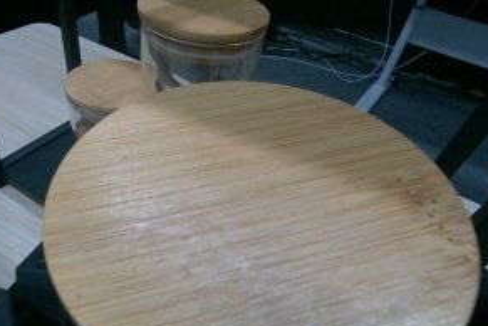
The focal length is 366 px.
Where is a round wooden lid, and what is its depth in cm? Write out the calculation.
Pixel: (260, 234)
Opposite edges: (44, 242), (477, 242)
Span in pixels = 477 − 44 = 433 px
Physical span ≈ 7.9 cm
Distance = focal length × physical span ÷ span in pixels = 366 × 7.9 ÷ 433 = 6.7 cm
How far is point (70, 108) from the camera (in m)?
0.247
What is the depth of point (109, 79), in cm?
25.2
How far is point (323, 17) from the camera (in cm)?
202.5
